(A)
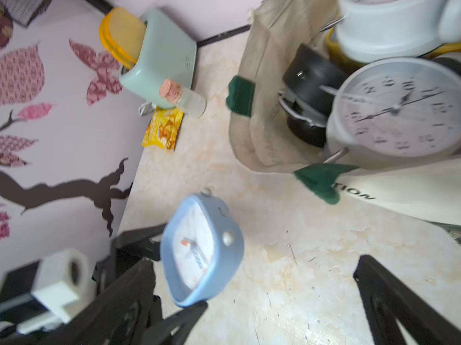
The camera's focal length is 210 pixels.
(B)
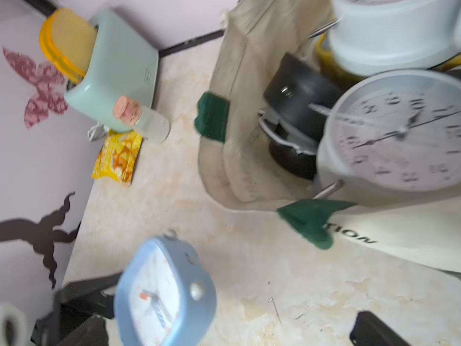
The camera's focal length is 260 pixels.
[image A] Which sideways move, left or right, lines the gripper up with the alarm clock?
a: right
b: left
a
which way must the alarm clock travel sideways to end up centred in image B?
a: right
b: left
b
